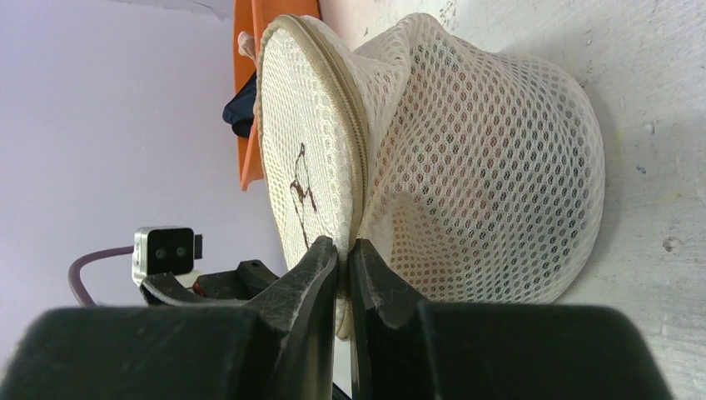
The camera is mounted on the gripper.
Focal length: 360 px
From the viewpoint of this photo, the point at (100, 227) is sixty-nine centimetres away.
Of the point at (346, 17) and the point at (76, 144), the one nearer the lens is the point at (346, 17).
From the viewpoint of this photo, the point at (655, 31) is fourteen centimetres away.
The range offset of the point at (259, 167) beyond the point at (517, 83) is thirty-eight centimetres.
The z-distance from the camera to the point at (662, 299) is fourteen centimetres.
